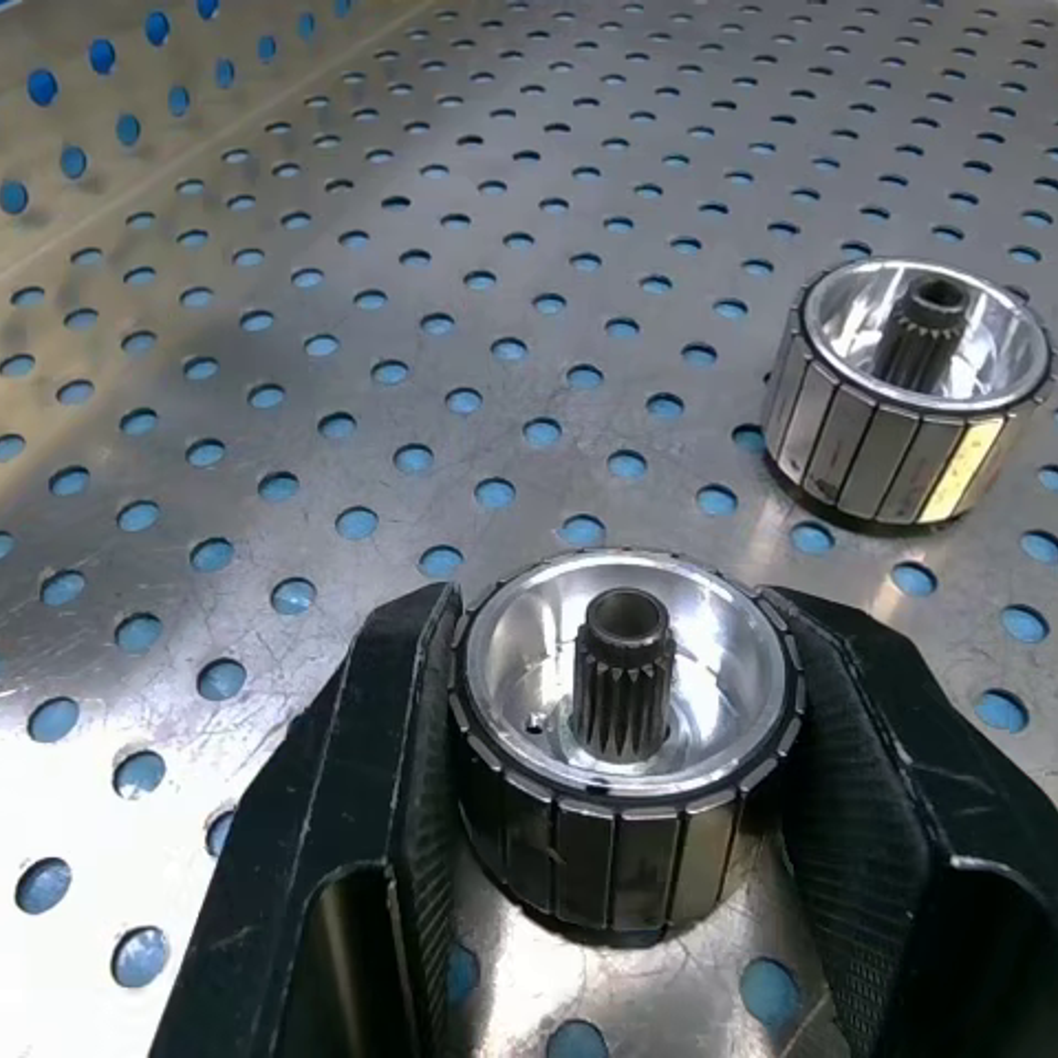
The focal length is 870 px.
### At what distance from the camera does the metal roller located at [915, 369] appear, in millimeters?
118 millimeters

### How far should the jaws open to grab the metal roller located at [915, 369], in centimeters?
3.4 centimeters

